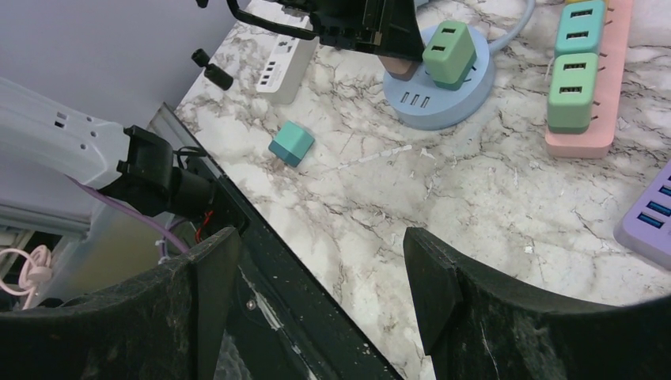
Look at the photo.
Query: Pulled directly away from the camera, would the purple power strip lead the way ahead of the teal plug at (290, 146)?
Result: no
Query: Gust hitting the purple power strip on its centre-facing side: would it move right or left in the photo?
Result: right
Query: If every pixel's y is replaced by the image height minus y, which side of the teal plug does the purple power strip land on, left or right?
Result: right
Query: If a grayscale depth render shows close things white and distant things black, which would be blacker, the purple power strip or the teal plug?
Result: the teal plug
